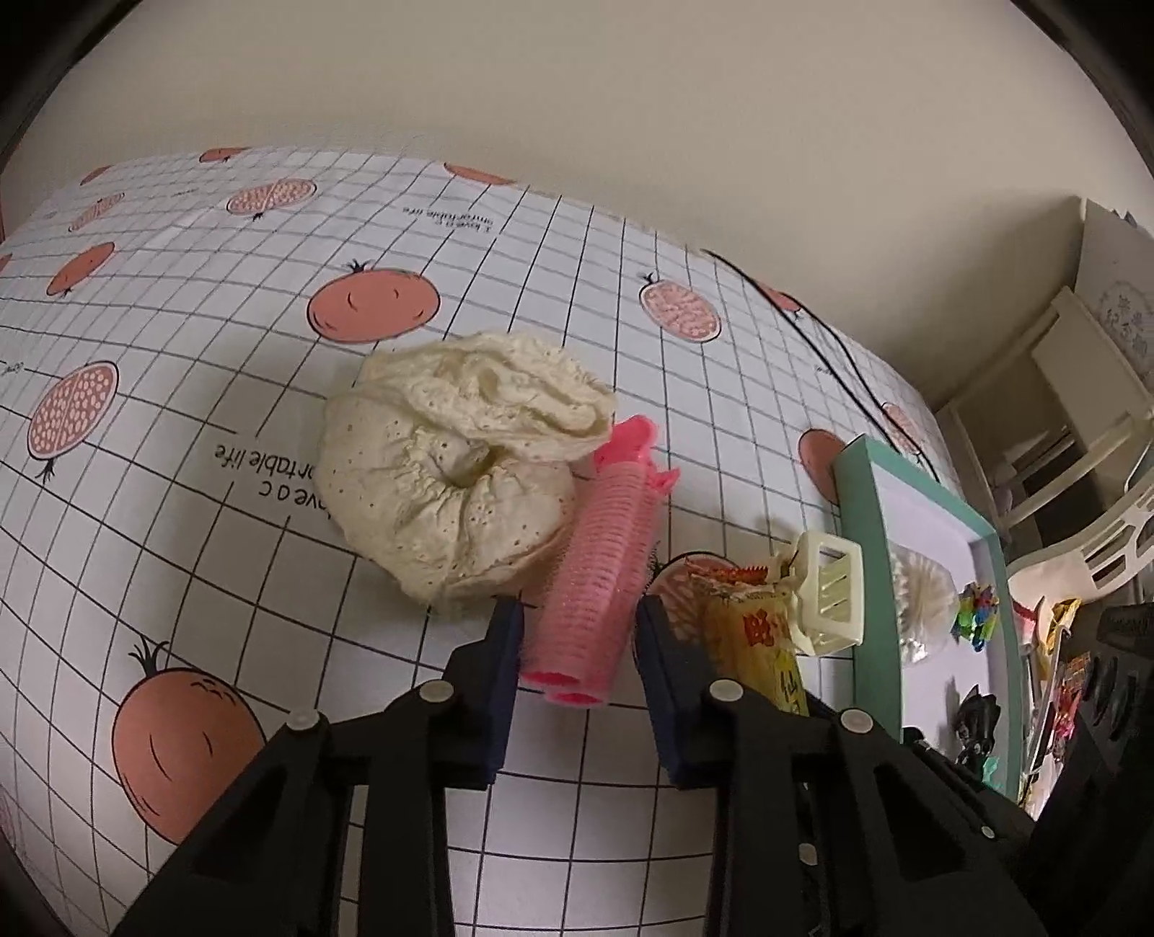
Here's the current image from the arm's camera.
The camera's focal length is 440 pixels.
- width of the pink hair roller? (in cm)
- 2.6 cm.
- Could you tell me how far apart the tabletop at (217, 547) and the pink hair roller at (603, 570) really are? (in cm)
- 13.3 cm.
